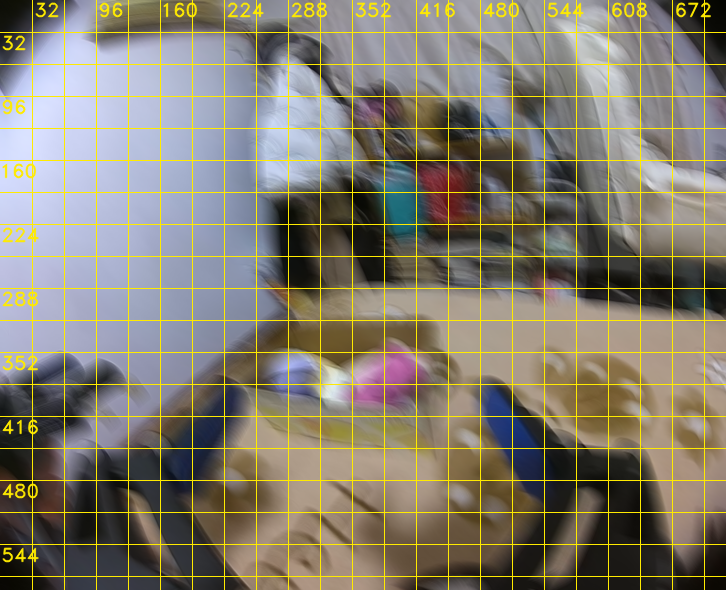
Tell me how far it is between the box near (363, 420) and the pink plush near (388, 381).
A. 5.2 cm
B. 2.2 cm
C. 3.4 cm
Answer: A
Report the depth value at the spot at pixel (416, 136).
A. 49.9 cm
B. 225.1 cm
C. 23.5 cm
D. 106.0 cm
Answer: D
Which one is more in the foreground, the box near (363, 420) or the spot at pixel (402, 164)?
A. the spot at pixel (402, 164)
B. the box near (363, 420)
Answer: B
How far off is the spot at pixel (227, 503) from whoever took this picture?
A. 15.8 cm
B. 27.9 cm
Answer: B
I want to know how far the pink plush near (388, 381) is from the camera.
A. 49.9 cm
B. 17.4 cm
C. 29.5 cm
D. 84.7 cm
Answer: C
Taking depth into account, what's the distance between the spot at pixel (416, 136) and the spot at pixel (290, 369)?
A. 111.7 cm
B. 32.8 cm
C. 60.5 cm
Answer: A
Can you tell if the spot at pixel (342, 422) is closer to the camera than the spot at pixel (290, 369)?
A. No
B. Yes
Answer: B
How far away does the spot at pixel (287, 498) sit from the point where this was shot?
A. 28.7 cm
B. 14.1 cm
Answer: A
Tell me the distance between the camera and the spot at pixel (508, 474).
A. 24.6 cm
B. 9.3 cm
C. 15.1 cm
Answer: A
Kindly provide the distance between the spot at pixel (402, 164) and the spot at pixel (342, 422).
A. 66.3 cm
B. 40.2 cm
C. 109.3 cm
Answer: C
